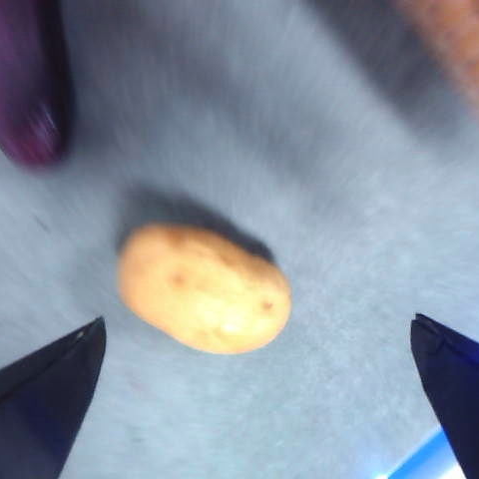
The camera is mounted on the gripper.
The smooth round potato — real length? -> About 9.3 cm, I think.
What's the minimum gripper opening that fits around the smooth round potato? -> Approximately 5.7 cm.
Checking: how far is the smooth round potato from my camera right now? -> Close to 22.0 cm.
